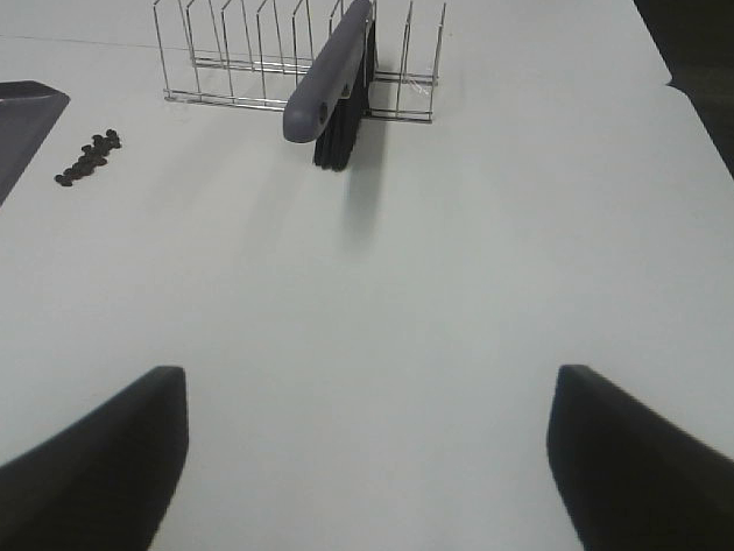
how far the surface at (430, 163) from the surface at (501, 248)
~13.2 cm
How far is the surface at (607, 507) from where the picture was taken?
Estimated at 9.9 cm.
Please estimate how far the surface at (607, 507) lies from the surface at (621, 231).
Roughly 47.0 cm in a straight line.
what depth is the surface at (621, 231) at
I'd estimate 52.3 cm.
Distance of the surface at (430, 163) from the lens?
Somewhere near 58.6 cm.
